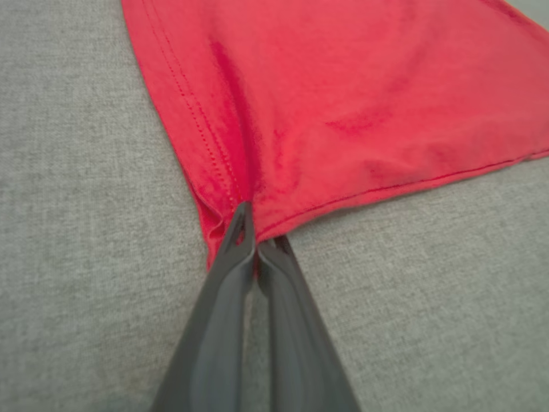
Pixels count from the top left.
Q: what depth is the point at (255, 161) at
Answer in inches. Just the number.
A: 4.0
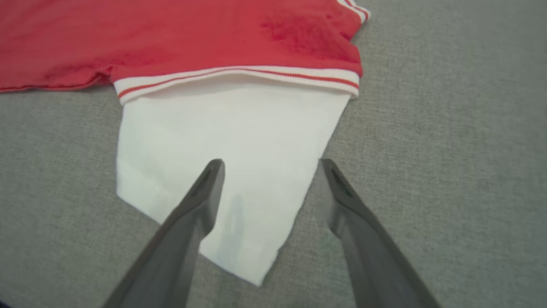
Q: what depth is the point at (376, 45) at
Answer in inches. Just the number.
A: 6.7
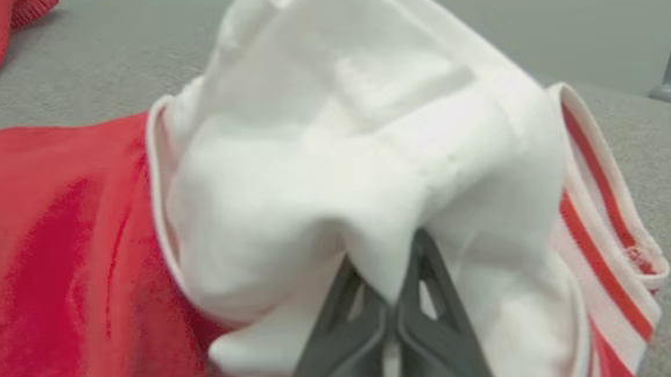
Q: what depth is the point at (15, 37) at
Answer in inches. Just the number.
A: 17.7
